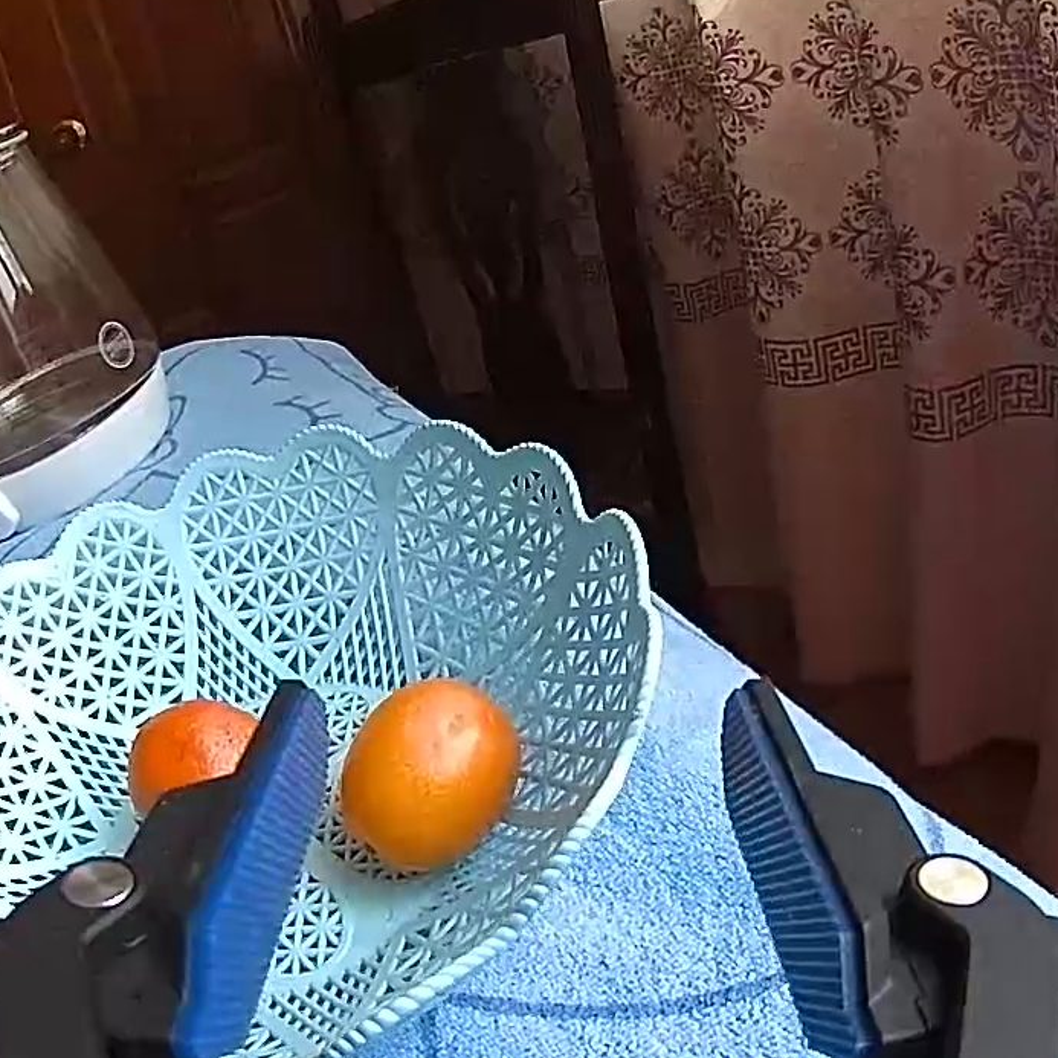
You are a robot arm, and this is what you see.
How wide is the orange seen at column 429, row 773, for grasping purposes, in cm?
My estimate is 3.6cm.
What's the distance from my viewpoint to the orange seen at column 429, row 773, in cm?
About 19.1cm from the camera.
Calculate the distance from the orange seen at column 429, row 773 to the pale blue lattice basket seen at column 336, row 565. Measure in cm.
Somewhere around 10.8cm.
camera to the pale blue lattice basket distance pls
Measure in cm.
That's 28.6cm.
